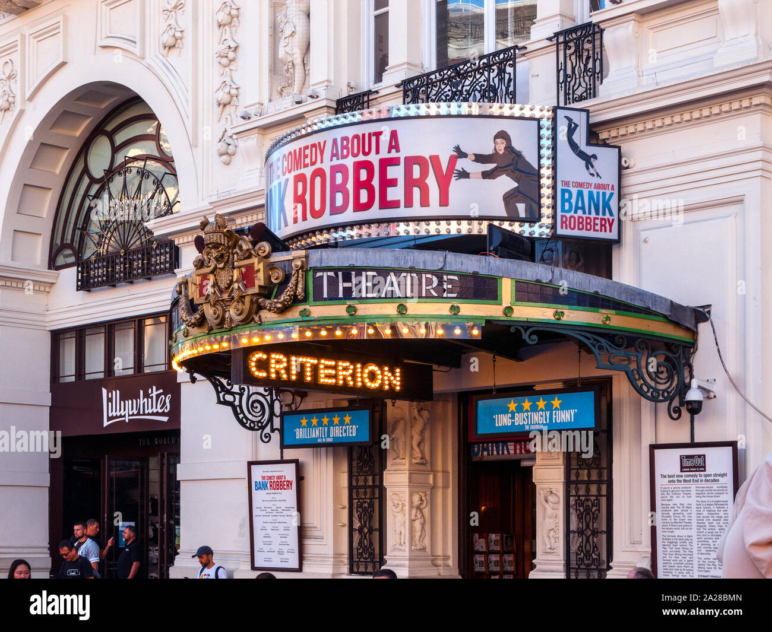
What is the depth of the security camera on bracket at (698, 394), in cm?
1000.0
